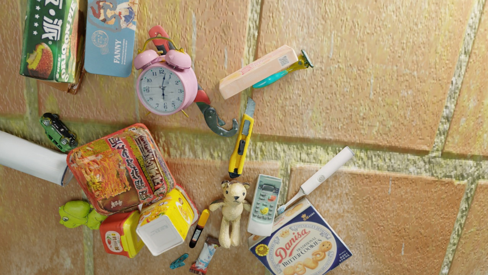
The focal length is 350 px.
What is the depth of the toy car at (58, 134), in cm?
73.3
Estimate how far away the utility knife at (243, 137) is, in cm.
76.5
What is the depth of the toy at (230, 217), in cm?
79.1
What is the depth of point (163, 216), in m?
0.700
